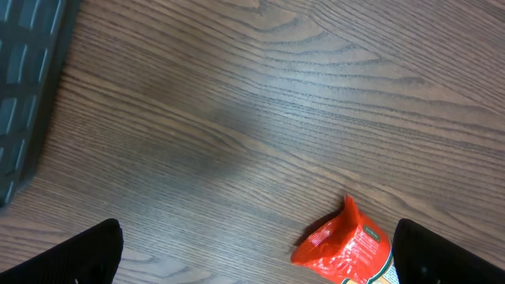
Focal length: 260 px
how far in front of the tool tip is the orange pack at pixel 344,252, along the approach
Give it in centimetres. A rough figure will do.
12 centimetres
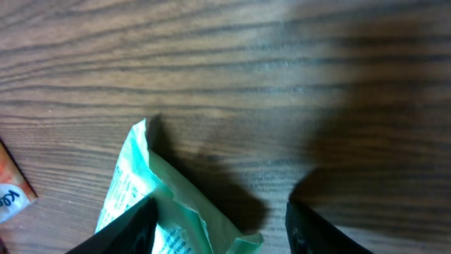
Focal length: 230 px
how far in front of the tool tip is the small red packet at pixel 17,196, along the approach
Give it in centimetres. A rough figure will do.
6 centimetres
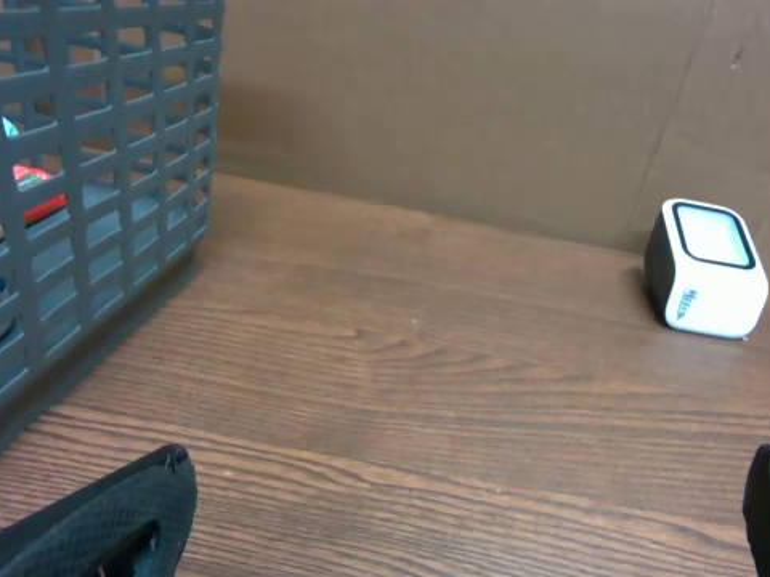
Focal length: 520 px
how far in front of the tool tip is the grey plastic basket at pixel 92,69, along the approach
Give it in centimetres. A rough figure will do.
19 centimetres
